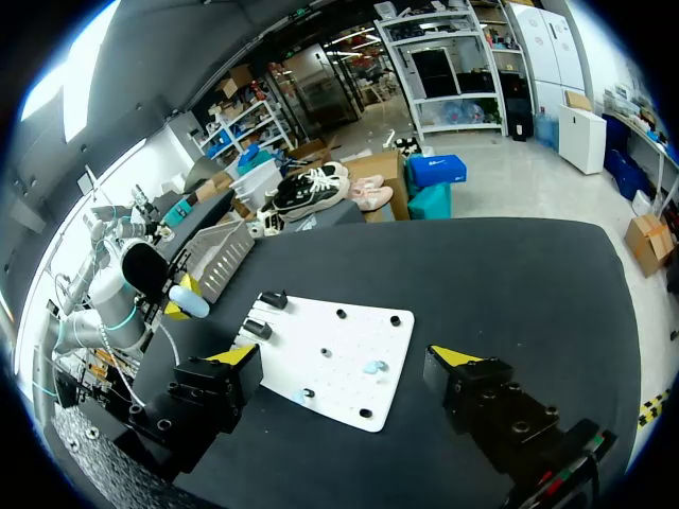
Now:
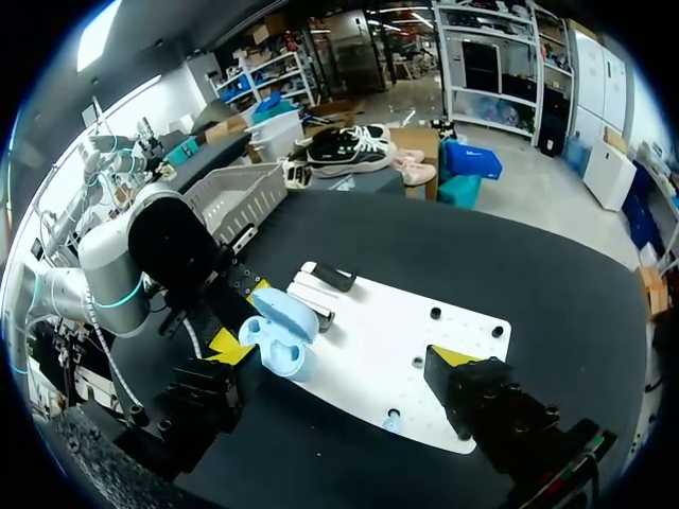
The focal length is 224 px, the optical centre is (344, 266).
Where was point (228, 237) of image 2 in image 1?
[212, 284]
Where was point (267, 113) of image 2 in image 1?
[250, 165]
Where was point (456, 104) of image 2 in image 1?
[423, 116]
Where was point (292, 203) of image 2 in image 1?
[257, 249]
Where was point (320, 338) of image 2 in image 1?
[265, 343]
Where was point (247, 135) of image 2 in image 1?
[231, 191]
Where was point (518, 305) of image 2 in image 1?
[426, 295]
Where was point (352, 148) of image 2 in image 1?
[308, 191]
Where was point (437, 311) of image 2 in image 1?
[341, 312]
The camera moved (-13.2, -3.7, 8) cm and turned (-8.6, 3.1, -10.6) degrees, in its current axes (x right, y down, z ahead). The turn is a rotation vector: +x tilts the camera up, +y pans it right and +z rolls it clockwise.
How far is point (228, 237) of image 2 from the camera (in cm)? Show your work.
In image 1: (212, 284)
Lens distortion: too large to triangulate
Estimated depth ≈ 38.0 cm
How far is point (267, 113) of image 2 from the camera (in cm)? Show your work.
In image 1: (250, 165)
Lens distortion: too large to triangulate
Estimated depth ≈ 198.9 cm
